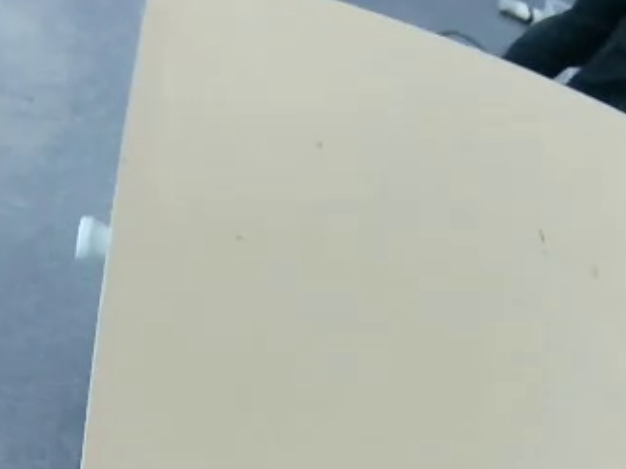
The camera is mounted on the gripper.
Q1. Tell me how far into the scene the spot at pixel (157, 261) sits, measured from the camera. [metres]
A1. 0.40m

Q2. Tell me how far it is between the spot at pixel (31, 274) and the spot at pixel (44, 131). [metres]
A2. 0.34m

Q3. What's the distance to the spot at pixel (410, 223) from the camera position, in metres?
A3. 0.48m

Q4. How far into the scene is the spot at pixel (349, 178), counting from the camera, in metres?
A4. 0.48m

Q5. Compute the depth of the spot at pixel (31, 274) in camera coordinates. [metres]
A5. 1.30m

Q6. is the spot at pixel (521, 454) behind the spot at pixel (44, 131) depth-wise
(Y/N)
A6. N

